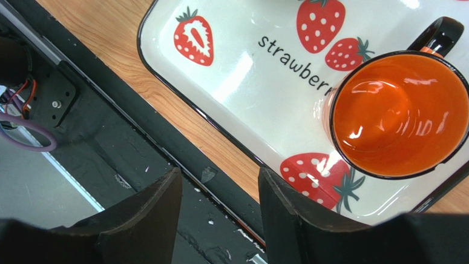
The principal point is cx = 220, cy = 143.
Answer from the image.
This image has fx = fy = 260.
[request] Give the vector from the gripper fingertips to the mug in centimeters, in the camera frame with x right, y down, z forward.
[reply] [17.1, -4.0, 9.8]
